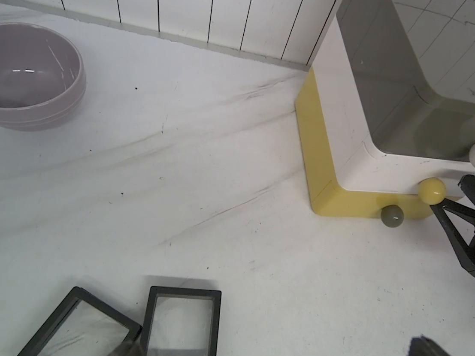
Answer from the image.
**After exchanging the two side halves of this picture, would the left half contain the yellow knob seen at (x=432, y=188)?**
yes

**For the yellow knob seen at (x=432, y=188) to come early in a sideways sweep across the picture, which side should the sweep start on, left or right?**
right

